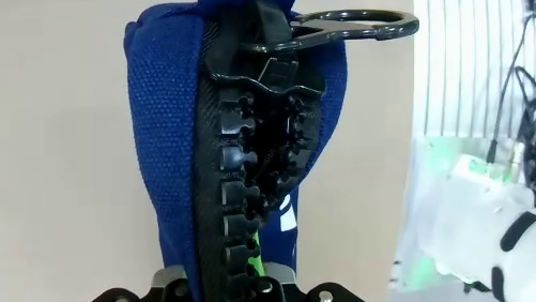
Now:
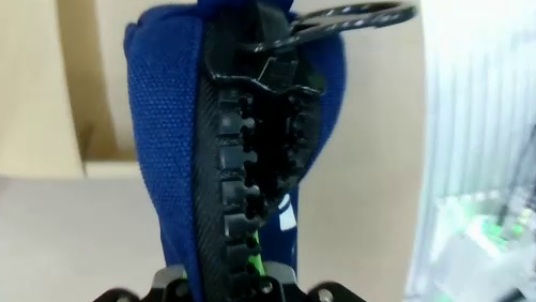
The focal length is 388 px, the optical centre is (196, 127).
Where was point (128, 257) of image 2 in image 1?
[45, 117]
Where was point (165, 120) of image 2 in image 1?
moved
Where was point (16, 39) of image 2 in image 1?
out of view
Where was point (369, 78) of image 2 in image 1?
out of view
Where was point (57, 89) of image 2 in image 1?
out of view
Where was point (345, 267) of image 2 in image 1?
[330, 151]
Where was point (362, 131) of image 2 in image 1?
out of view
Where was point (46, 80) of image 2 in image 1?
out of view
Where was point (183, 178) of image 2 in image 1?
moved
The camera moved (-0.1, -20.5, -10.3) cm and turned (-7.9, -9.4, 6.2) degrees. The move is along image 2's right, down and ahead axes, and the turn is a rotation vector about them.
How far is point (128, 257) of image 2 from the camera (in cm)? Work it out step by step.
Same point in image 1: (45, 117)
Lens distortion: too large to triangulate
Estimated depth ≈ 45.6 cm
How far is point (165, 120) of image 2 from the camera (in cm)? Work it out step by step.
Same point in image 1: it moved, so can't triangulate
Estimated depth ≈ 9.7 cm
